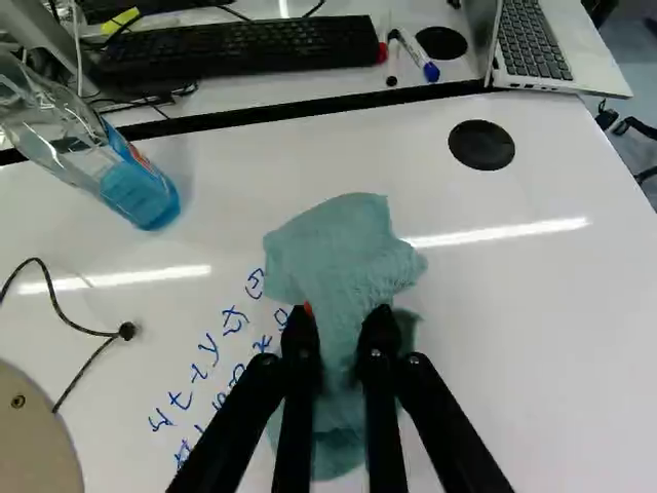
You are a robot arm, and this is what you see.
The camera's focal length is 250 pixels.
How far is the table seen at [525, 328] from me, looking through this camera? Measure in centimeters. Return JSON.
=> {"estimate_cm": 25.7}
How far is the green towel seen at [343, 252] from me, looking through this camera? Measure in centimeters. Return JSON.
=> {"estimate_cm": 14.4}
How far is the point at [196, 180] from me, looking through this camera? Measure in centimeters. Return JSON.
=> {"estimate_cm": 32.9}
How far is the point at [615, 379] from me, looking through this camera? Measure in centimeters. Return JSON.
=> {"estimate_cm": 23.8}
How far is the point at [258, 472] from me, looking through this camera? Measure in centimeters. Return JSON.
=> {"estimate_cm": 21.6}
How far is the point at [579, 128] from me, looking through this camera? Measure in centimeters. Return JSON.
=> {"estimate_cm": 34.7}
